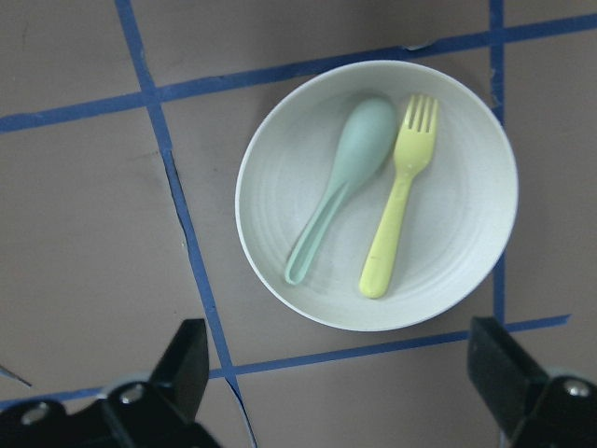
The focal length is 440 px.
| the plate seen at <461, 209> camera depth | 339mm. |
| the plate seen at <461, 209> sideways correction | 105mm to the right. |
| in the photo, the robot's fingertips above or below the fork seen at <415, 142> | Below. |
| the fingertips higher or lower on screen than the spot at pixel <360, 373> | Higher. |
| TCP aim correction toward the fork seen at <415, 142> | 60mm to the right and 63mm up. |
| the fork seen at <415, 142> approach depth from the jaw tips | 158mm. |
